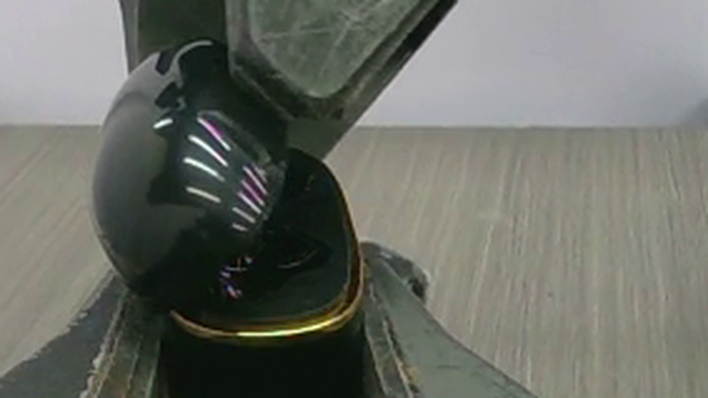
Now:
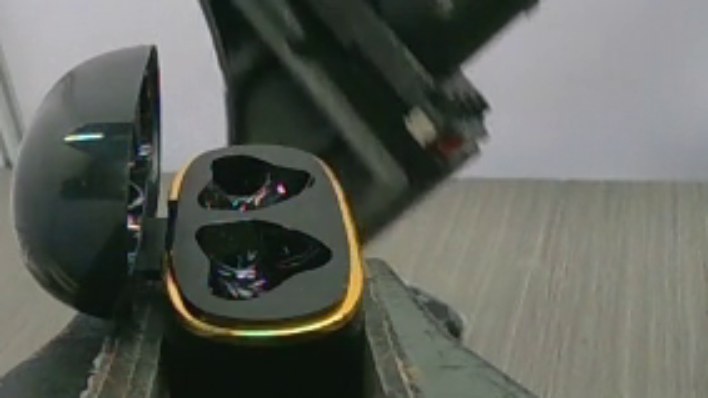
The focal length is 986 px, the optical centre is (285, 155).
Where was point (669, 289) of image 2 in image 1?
[634, 238]
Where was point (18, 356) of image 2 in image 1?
out of view
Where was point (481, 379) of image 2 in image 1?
on the gripper
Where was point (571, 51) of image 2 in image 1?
out of view
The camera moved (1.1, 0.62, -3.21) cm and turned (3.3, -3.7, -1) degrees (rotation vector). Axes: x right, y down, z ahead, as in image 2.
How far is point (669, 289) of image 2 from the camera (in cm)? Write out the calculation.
In image 1: (634, 238)
Lens distortion: small
Corrected for the turn = (634, 238) rotated by (-3.3, 3.7, 1) degrees = (708, 305)
Disparity in x = 708 - 669 = 39 px
Pixels from centre = 708 - 285 = 423 px
Depth = (focal length × move right - pixels from centre × move ahead) / disparity = (986 × 1.1 - 423 × (-3.21)) / 39 = (1084.6 - (-1357.83)) / 39 = 2442.43 / 39 = 62.6 cm
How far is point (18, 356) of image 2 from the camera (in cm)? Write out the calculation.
In image 1: out of view, so can't triangulate
Depth by eye ≈ 69.3 cm
